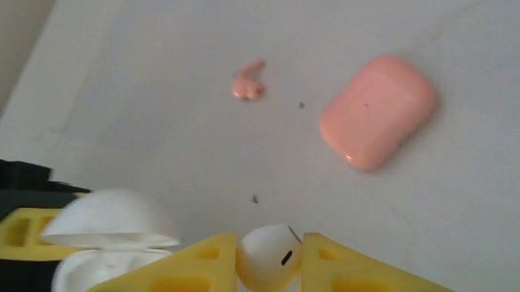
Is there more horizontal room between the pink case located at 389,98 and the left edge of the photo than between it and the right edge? Yes
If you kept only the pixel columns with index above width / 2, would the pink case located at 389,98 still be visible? Yes
